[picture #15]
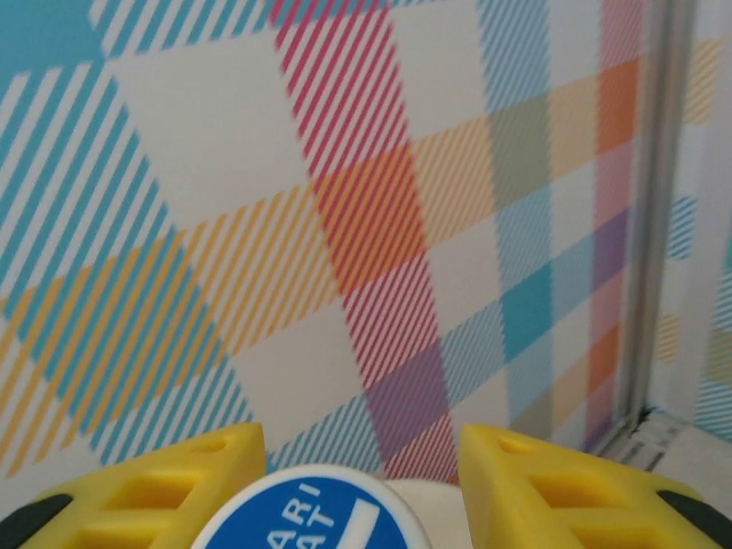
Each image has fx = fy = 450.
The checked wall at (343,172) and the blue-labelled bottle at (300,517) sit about 256 millimetres from each other.
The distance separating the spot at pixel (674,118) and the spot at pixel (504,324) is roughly 318 millimetres.
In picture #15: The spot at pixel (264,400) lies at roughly 306 millimetres from the camera.
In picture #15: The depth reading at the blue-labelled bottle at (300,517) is 64 millimetres.
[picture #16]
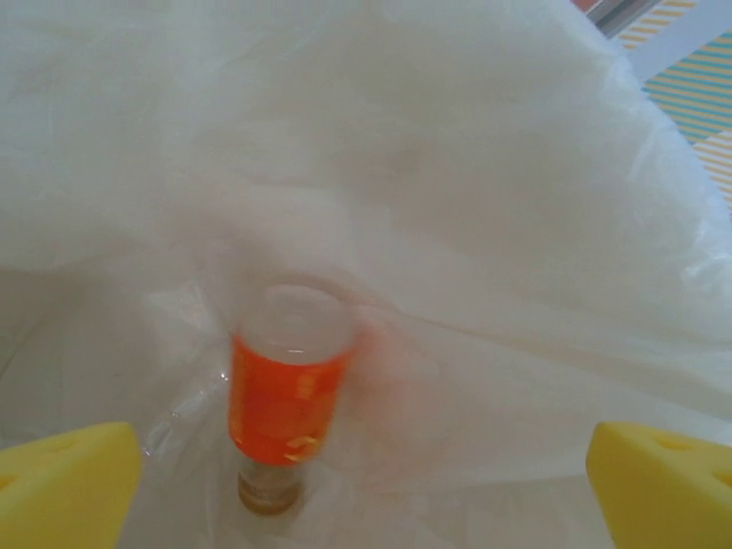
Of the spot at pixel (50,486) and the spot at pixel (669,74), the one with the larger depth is the spot at pixel (669,74).
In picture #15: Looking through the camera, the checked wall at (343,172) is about 298 millimetres away.
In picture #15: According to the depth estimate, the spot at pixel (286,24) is 252 millimetres from the camera.
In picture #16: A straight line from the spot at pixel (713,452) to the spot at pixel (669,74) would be 549 millimetres long.
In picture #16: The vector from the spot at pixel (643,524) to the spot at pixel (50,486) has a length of 98 millimetres.
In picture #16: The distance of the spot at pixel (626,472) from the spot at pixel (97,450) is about 96 millimetres.
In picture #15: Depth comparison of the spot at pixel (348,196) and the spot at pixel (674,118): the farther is the spot at pixel (674,118).
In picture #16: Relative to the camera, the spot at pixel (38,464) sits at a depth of 71 millimetres.
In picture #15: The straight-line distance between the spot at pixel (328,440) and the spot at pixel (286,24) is 290 millimetres.
